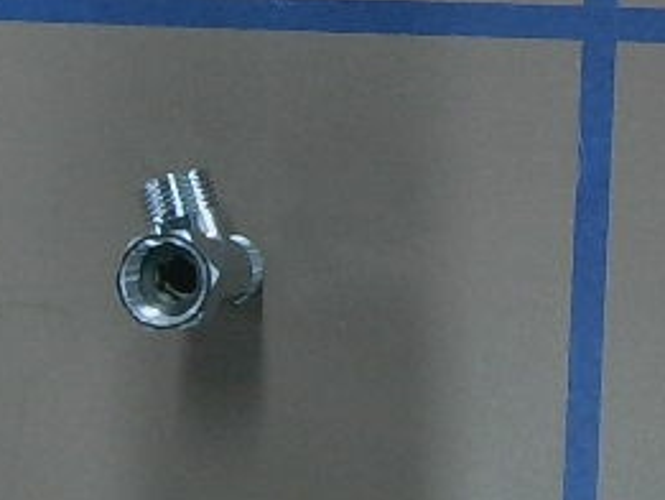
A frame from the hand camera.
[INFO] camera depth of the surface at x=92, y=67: 36.2cm
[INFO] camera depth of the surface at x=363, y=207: 35.0cm
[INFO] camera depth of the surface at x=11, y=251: 37.3cm
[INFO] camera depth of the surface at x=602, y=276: 33.8cm
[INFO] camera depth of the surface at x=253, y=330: 36.0cm
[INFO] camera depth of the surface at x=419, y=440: 35.3cm
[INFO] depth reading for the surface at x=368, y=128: 34.7cm
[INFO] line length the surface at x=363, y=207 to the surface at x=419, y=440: 7.1cm
